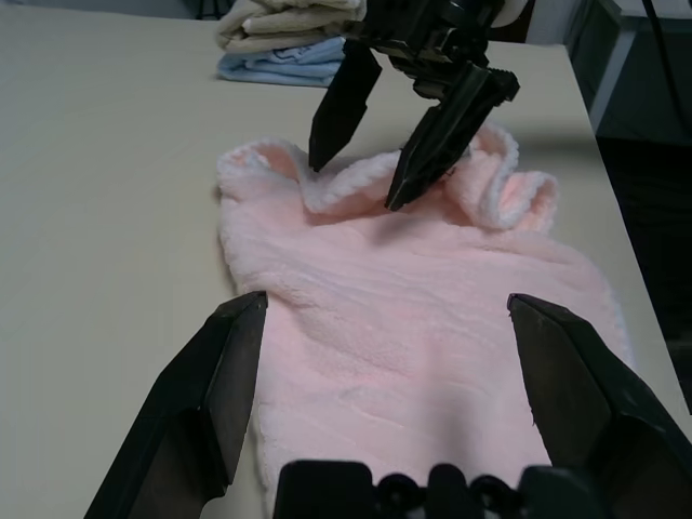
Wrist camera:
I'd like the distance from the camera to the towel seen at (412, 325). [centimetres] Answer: Roughly 21.3 cm.
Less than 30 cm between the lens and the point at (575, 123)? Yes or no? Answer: No.
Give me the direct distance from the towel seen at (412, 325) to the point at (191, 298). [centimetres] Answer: Roughly 11.6 cm.
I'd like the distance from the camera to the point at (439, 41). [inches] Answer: Roughly 8.1 in.
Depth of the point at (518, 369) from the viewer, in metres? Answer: Roughly 0.192 m.
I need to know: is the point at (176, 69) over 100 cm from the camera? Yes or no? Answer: No.
